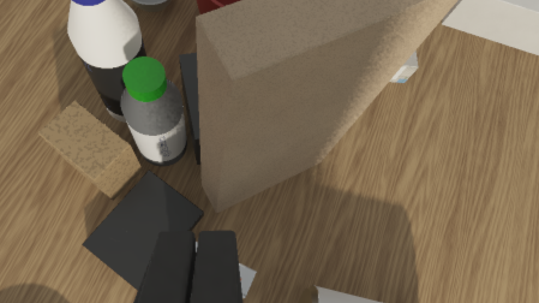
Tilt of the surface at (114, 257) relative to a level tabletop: 0 degrees
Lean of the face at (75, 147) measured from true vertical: 90 degrees
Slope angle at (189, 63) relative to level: 0 degrees
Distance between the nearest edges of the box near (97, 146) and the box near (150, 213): 1.0 centimetres
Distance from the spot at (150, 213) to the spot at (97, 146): 7.7 centimetres
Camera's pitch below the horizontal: 66 degrees
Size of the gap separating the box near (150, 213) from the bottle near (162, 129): 1.1 centimetres
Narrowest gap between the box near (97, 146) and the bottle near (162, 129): 1.0 centimetres
